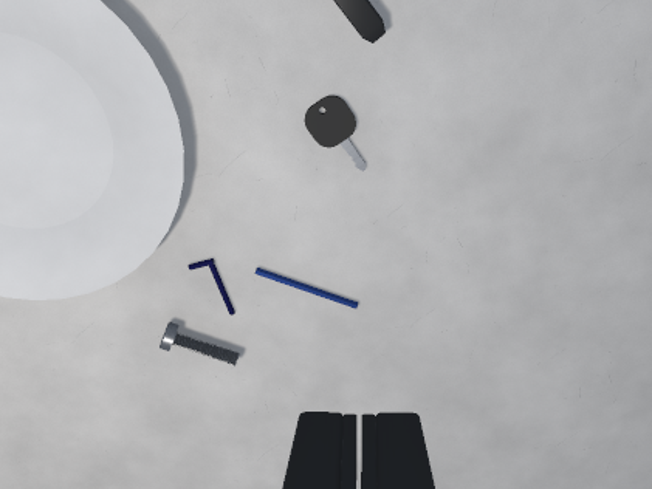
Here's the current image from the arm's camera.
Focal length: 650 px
Q1. how far r the fingers from the key seen at 333,126
Give it in centimeters.
A1. 30.4cm

Q2. What is the fingertip distance to the plate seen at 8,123? Give it in centimeters.
A2. 35.8cm

Q3. To grab the hex key seen at 217,280, do I steer left or right?
A3. left

Q4. Distance, please: fingertips to the bolt. Give it in centimeters.
A4. 35.9cm

